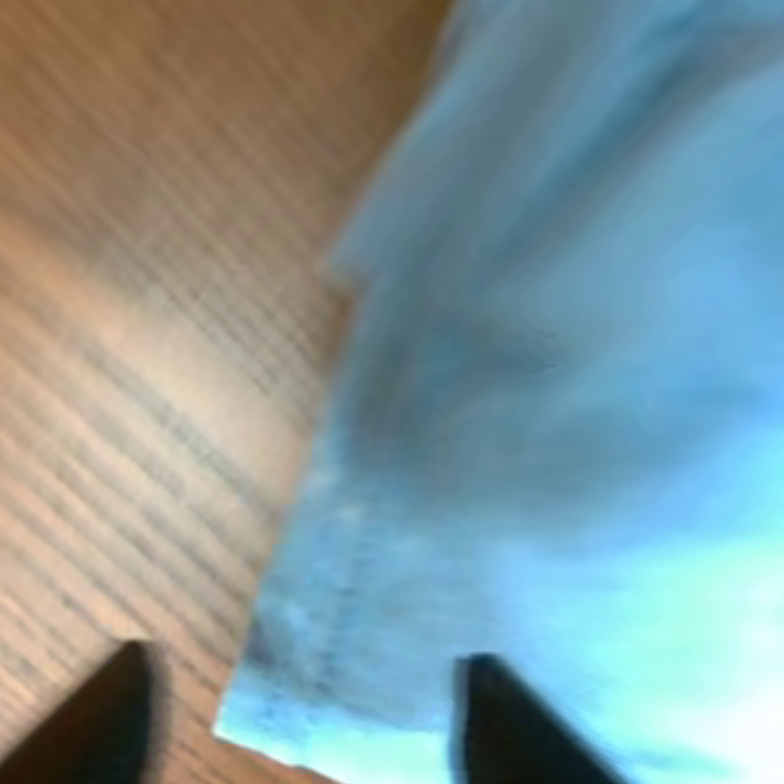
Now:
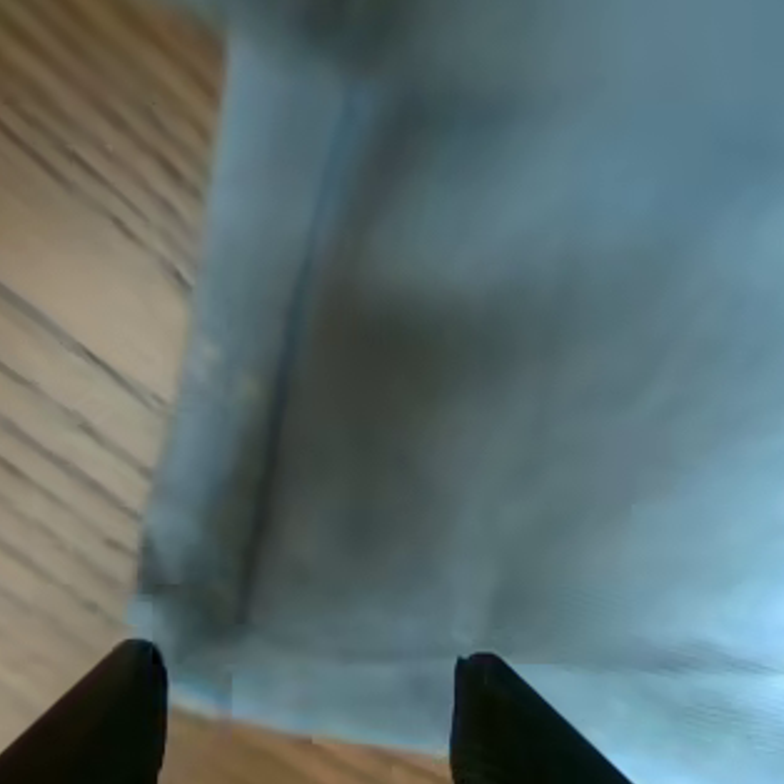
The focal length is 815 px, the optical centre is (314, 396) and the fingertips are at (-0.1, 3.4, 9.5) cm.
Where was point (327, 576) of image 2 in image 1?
[395, 663]
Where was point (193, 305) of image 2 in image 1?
[309, 448]
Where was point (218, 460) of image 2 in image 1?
[319, 563]
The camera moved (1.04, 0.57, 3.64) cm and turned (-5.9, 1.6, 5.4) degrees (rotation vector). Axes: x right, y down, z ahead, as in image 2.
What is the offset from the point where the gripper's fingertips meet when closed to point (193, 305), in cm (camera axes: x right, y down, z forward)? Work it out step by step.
Match in image 1: (309, 448)
Lens distortion: small
Without the rotation = (309, 448) rotated by (5.9, -1.6, -5.4) degrees = (287, 365)
Shift in x = 287 - 193 = 94 px
Pixels from centre = 287 - 314 = -27 px
Depth = (focal length × move right - pixels from centre × move ahead) / shift = (815 × 1.04 - (-27) × 3.64) / 94 = (847.6 - (-98.28)) / 94 = 945.88 / 94 = 10.1 cm
Right of the camera = (x - centre x) × depth / focal length = (193 - 314) × 10.1 / 815 = -1.5 cm
Down from the camera = (y - centre y) × depth / focal length = (305 - 396) × 10.1 / 815 = -1.1 cm
From the fingertips = (right, down, depth) - fingertips = (-1.5, -1.1, 10.1) - (-0.1, 3.4, 9.5) = (-1.4, -4.5, 0.6) cm
If I closed now, would that point be between the fingertips? no
